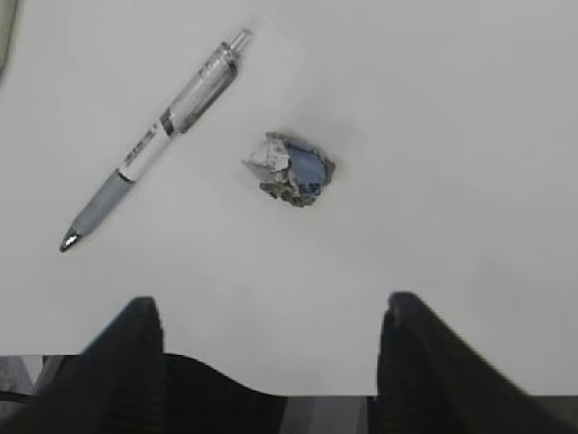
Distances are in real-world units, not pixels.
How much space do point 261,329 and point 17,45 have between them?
0.19 metres

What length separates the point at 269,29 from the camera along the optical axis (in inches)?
12.13

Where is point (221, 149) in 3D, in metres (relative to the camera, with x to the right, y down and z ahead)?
(-0.034, -0.034, 0.324)

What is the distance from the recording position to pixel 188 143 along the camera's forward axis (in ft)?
1.07

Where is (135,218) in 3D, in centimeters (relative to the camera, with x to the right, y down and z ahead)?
(-8.0, 0.1, 33.8)

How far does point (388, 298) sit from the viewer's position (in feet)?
1.08

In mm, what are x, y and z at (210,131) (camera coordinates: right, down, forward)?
(-39, -43, 322)

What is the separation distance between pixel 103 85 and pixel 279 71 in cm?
9.1

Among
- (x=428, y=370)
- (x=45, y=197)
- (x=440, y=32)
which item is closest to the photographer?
(x=428, y=370)

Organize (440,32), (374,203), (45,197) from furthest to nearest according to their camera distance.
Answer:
1. (45,197)
2. (374,203)
3. (440,32)

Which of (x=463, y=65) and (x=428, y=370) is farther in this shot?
(x=463, y=65)

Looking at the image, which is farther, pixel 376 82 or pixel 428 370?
pixel 376 82

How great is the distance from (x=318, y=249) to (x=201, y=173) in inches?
2.80

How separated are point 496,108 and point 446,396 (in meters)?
0.24

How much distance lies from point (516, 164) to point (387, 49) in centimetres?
8.1

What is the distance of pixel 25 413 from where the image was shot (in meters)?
0.08

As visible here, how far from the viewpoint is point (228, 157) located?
0.32m

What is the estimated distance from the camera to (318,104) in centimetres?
31.2

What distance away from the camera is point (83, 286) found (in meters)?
0.35

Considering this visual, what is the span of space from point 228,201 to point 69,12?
0.12 m

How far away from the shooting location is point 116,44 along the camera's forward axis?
0.32 meters

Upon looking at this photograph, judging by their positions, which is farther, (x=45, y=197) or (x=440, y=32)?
(x=45, y=197)

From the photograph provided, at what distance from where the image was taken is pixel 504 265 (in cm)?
31.6
